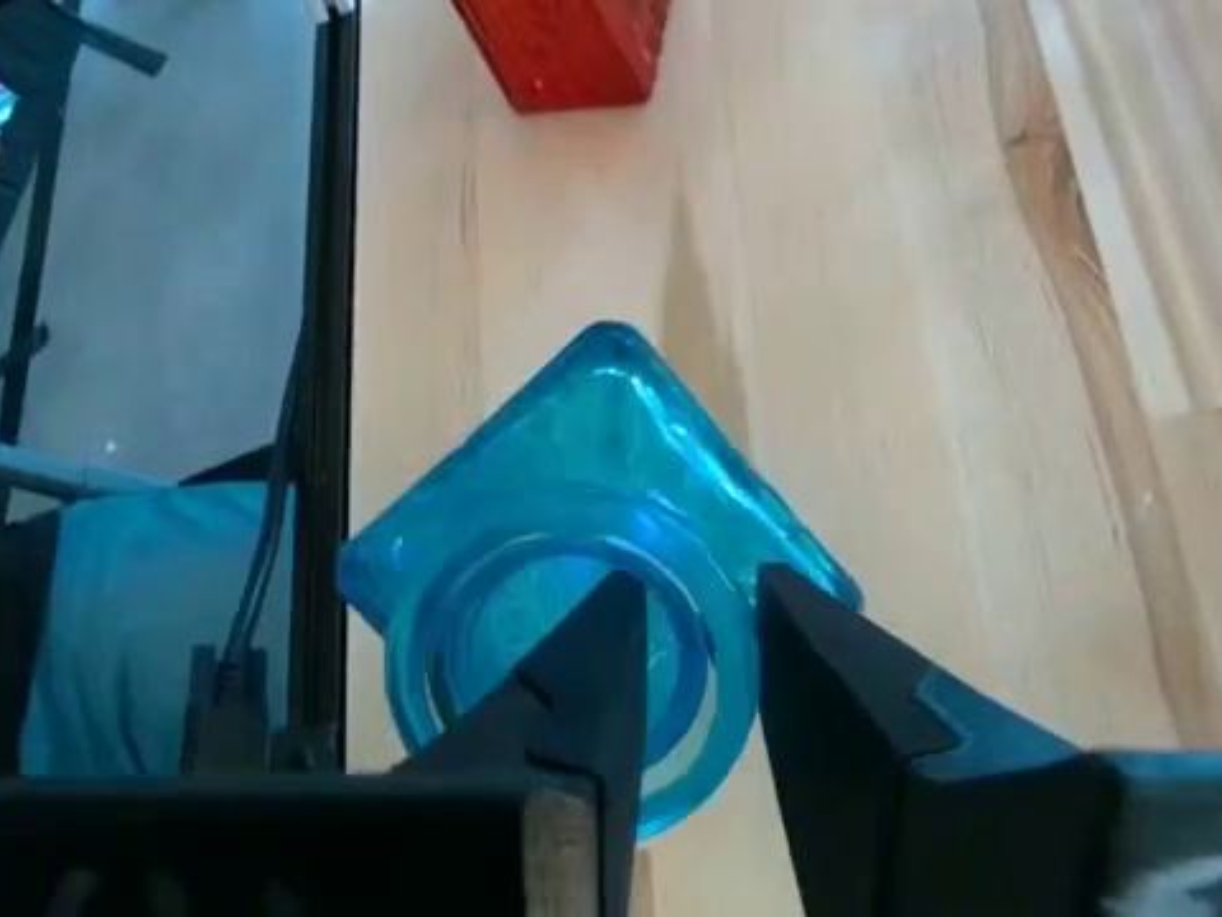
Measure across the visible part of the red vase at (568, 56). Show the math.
Physical span ≈ 5.5 cm
Edge pixels: (484, 56), (658, 56)
Apparent span = 658 - 484 = 174 px
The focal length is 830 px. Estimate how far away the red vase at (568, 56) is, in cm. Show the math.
Depth = focal length · physical span / apparent span = 830 · 5.5 / 174 = 26.2 cm
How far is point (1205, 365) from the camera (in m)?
0.191
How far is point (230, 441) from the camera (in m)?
1.402
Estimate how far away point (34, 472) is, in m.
0.633
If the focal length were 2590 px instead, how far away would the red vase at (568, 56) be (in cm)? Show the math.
Depth = focal length · physical span / apparent span = 2590 · 5.5 / 174 = 81.9 cm
